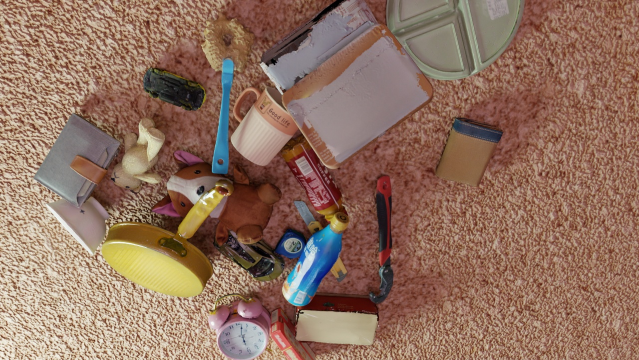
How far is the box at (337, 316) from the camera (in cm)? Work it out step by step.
Edge pixels: (295, 316), (378, 322)
Real span ≈ 16.8 cm
Span in pixels = √((378 − 295)² + (322 − 316)²) = 83 px
Focal length ≈ 460 px
Depth = focal length × real span ÷ span in pixels = 460 × 16.8 ÷ 83 = 93.1 cm
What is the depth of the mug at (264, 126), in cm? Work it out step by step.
Edge pixels: (265, 86), (265, 165)
Real span ≈ 13.1 cm
Span in pixels = 165 − 86 = 79 px
Depth = focal length × real span ÷ span in pixels = 460 × 13.1 ÷ 79 = 76.3 cm
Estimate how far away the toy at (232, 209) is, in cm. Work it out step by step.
Edge pixels: (169, 177), (268, 223)
Real span ≈ 18.8 cm
Span in pixels = √((268 − 169)² + (223 − 177)²) = 109 px
Depth = focal length × real span ÷ span in pixels = 460 × 18.8 ÷ 109 = 79.3 cm
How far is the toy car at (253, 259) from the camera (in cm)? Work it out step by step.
Edge pixels: (228, 234), (281, 274)
Real span ≈ 12.8 cm
Span in pixels = √((281 − 228)² + (274 − 234)²) = 66 px
Depth = focal length × real span ÷ span in pixels = 460 × 12.8 ÷ 66 = 89.2 cm
